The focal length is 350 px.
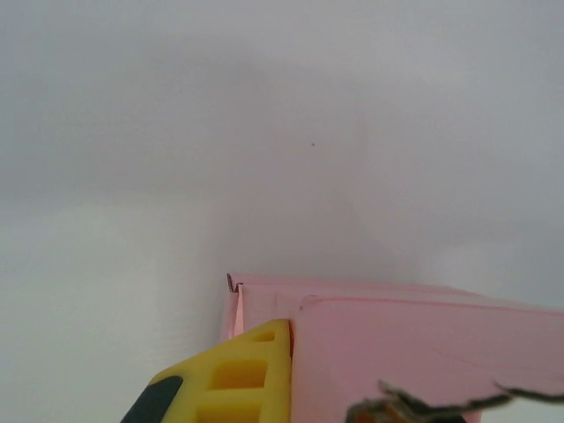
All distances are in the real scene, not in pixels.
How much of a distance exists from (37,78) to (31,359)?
182mm

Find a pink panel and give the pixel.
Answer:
[414, 352]

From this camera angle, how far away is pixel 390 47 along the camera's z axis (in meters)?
0.329

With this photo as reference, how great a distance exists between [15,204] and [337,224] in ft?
0.712

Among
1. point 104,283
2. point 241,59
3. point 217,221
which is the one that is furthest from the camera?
point 241,59

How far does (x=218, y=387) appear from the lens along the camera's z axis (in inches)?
2.74

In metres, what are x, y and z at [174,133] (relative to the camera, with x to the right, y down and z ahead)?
(-0.076, -0.057, 0.252)

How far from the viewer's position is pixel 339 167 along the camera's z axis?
0.281 meters

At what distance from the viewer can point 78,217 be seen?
0.726ft

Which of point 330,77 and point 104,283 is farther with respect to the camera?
point 330,77

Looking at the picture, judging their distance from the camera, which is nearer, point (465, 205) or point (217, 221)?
point (217, 221)

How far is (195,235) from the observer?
0.781ft

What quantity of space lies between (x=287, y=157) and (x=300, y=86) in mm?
66

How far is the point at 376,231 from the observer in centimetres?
27.6

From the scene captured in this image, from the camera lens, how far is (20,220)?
0.212 m

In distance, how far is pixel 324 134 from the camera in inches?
11.24

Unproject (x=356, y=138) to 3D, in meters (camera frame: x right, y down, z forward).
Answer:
(0.066, -0.062, 0.293)

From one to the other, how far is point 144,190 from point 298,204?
0.364 feet
